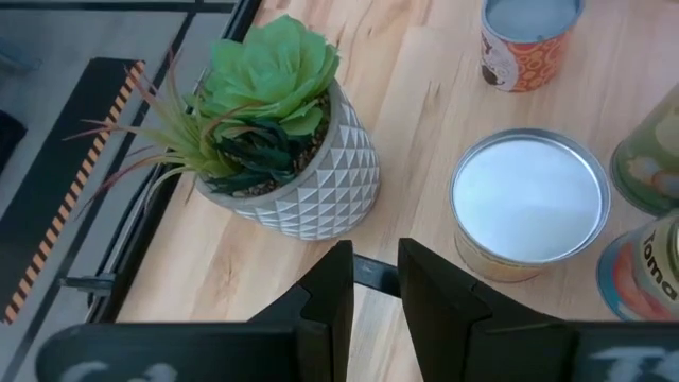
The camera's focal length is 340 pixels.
| the cream-topped can separation from fingertips | 96 mm |
| lateral correction for the succulent pot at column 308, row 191 | left |
| the succulent pot forward separation from fingertips along the tool axis | 128 mm |
